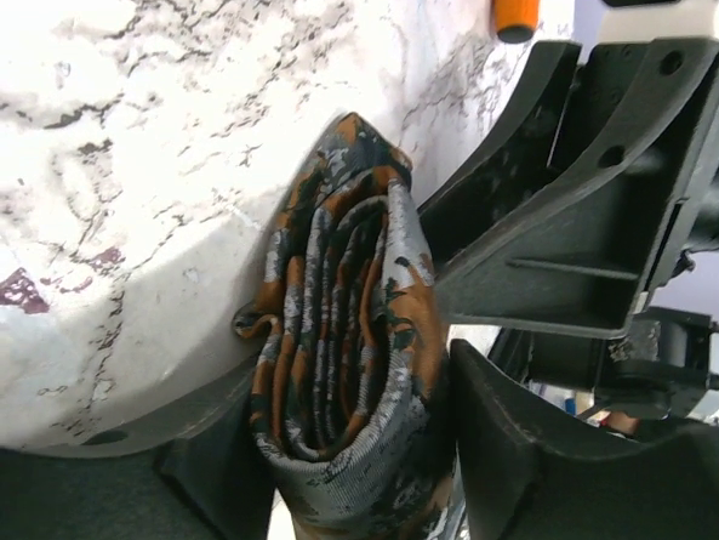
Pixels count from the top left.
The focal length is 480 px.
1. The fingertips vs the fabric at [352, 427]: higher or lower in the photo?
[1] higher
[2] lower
[1]
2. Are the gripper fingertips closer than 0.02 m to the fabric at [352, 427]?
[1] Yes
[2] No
[2]
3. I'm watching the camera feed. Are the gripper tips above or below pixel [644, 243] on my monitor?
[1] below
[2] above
[1]
